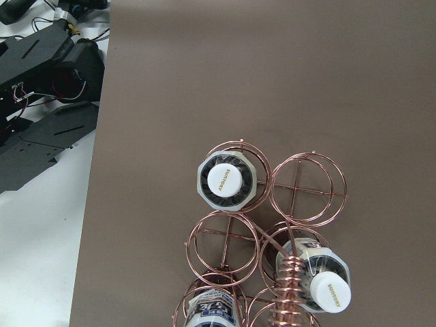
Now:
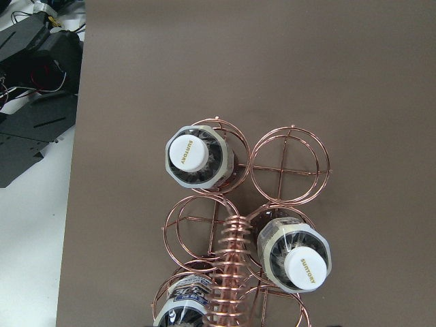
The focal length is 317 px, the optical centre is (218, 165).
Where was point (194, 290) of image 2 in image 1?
[218, 305]
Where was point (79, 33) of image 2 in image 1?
[98, 42]
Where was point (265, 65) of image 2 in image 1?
[283, 86]
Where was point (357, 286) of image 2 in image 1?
[362, 301]
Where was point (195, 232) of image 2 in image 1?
[210, 244]
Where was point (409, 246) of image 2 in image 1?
[412, 266]
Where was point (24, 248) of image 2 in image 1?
[34, 251]
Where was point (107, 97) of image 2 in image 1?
[127, 109]
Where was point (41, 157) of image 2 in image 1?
[55, 161]
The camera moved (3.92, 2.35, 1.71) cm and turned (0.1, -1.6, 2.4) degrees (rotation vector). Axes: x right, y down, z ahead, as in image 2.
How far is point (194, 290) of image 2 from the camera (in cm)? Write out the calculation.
Match in image 1: (218, 305)
Lens distortion: small
Without the rotation = (218, 305) rotated by (-0.1, 1.6, -2.4) degrees = (233, 305)
Parallax in x = 233 - 194 = 39 px
Pixels from centre = 233 - 218 = 15 px
Depth = (focal length * move right - pixels from centre * move ahead) / parallax = (317 * 3.92 - 15 * 1.71) / 39 = (1242.64 - 25.65) / 39 = 1216.99 / 39 = 31.2 cm
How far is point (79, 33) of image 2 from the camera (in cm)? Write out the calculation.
Match in image 1: (98, 42)
Lens distortion: small
Without the rotation = (98, 42) rotated by (-0.1, 1.6, -2.4) degrees = (103, 49)
Parallax in x = 103 - 79 = 24 px
Pixels from centre = 103 - 218 = -115 px
Depth = (focal length * move right - pixels from centre * move ahead) / parallax = (317 * 3.92 - (-115) * 1.71) / 24 = (1242.64 - (-196.65)) / 24 = 1439.29 / 24 = 60.0 cm
